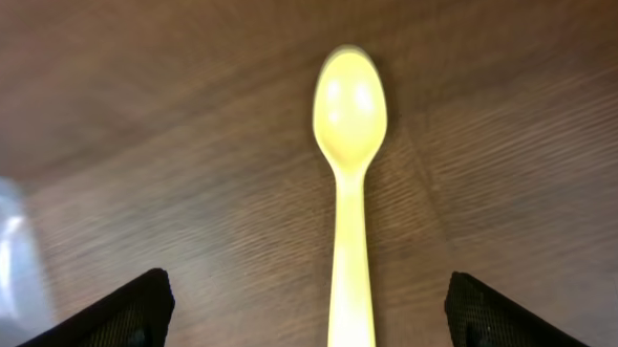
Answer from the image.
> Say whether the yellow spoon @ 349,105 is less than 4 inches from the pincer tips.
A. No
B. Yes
B
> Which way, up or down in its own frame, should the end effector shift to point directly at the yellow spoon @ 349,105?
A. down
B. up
B
